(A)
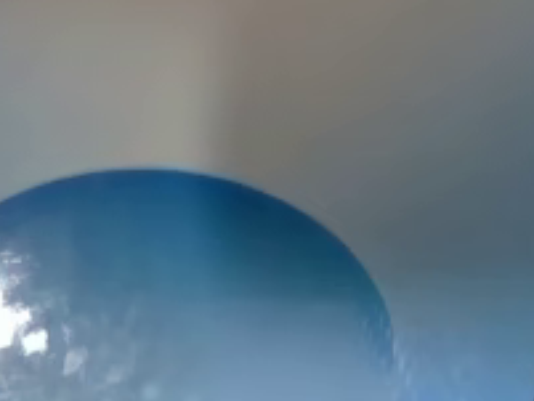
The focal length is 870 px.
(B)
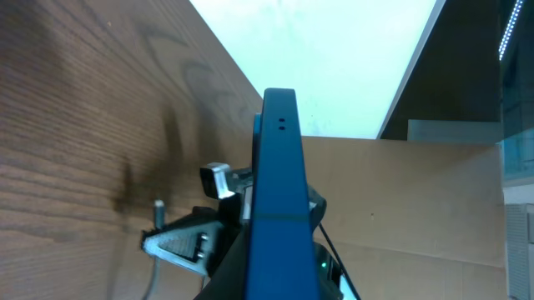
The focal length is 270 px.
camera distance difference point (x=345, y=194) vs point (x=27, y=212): 80.7 centimetres.
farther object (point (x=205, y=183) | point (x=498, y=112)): Point (x=498, y=112).
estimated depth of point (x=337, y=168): 106.3 centimetres.
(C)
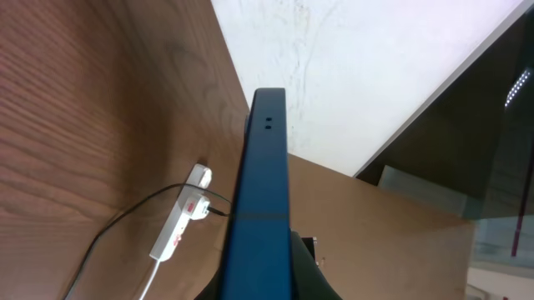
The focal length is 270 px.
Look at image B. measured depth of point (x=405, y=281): 91.2 centimetres.
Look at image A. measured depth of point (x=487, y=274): 7.9 centimetres.
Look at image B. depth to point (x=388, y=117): 82.3 centimetres.
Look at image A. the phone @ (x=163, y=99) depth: 6.7 centimetres.
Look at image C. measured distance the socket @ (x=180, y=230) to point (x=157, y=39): 38.8 centimetres.
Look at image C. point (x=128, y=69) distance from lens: 31.0 centimetres.
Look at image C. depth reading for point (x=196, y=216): 55.0 centimetres.
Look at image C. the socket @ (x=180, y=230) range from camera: 56.6 centimetres.
